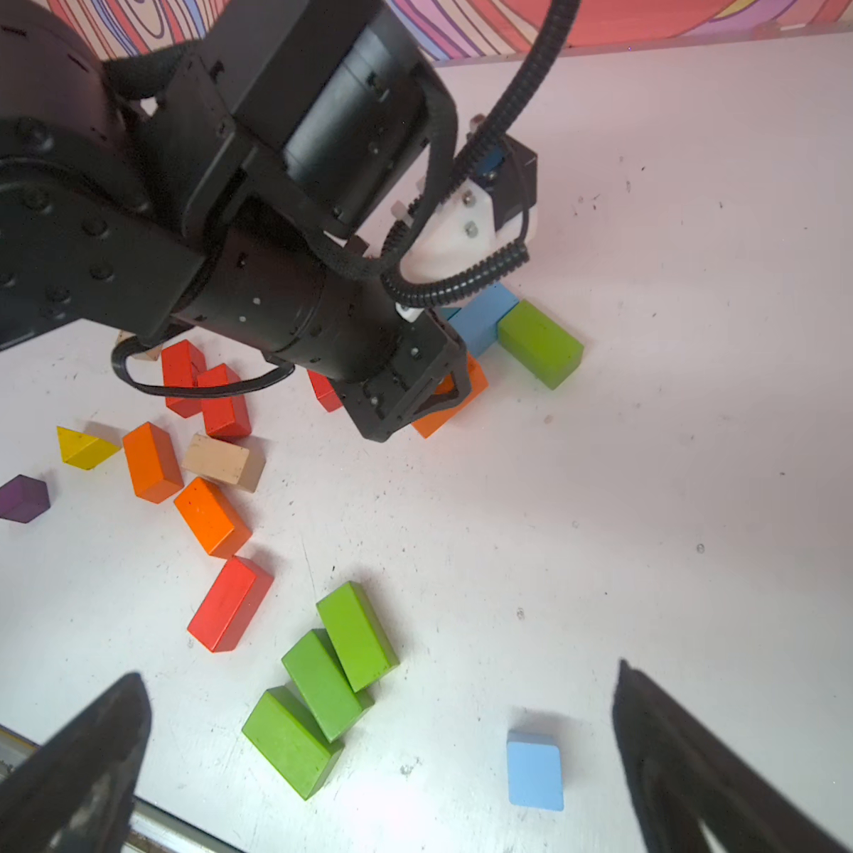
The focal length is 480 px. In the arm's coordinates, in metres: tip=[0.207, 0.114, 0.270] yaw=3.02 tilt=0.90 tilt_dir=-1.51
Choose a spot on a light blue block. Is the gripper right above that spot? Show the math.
Light blue block: at (533, 753)
Spot straight below the gripper: (476, 666)
Error right in the image ≈ 0.033 m
Error up in the image ≈ -0.043 m
Image right, in the arm's axes = (cos(yaw), sin(yaw)) = (cos(3.02), sin(3.02)) = (-0.993, 0.121)
Image up, in the arm's axes = (-sin(yaw), cos(yaw)) = (-0.121, -0.993)
Move = error right · image right + error up · image up = 0.033 · (-0.993, 0.121) + (-0.043) · (-0.121, -0.993) = (-0.028, 0.047) m
Goal = tip + move = (0.207, 0.114) + (-0.028, 0.047) = (0.179, 0.161) m
Distance to move = √((-0.028)² + 0.047²) = 0.055 m
Lined up (within 0.02 m)? 0.055 ≥ 0.02, so no
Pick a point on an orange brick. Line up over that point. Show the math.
Orange brick: at (154, 469)
Spot straight below the gripper: (476, 666)
Error right in the image ≈ -0.260 m
Error up in the image ≈ 0.141 m
Image right, in the arm's axes = (cos(yaw), sin(yaw)) = (cos(3.02), sin(3.02)) = (-0.993, 0.121)
Image up, in the arm's axes = (-sin(yaw), cos(yaw)) = (-0.121, -0.993)
Move = error right · image right + error up · image up = -0.260 · (-0.993, 0.121) + 0.141 · (-0.121, -0.993) = (0.241, -0.171) m
Goal = tip + move = (0.207, 0.114) + (0.241, -0.171) = (0.448, -0.057) m
Distance to move = √(0.241² + (-0.171)²) = 0.296 m
Lined up before moving (within 0.02 m)? 0.296 ≥ 0.02, so no
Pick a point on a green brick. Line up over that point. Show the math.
Green brick: at (547, 350)
Spot straight below the gripper: (476, 666)
Error right in the image ≈ 0.071 m
Error up in the image ≈ 0.207 m
Image right, in the arm's axes = (cos(yaw), sin(yaw)) = (cos(3.02), sin(3.02)) = (-0.993, 0.121)
Image up, in the arm's axes = (-sin(yaw), cos(yaw)) = (-0.121, -0.993)
Move = error right · image right + error up · image up = 0.071 · (-0.993, 0.121) + 0.207 · (-0.121, -0.993) = (-0.096, -0.197) m
Goal = tip + move = (0.207, 0.114) + (-0.096, -0.197) = (0.111, -0.083) m
Distance to move = √((-0.096)² + (-0.197)²) = 0.219 m
Lined up before moving (within 0.02 m)? 0.219 ≥ 0.02, so no
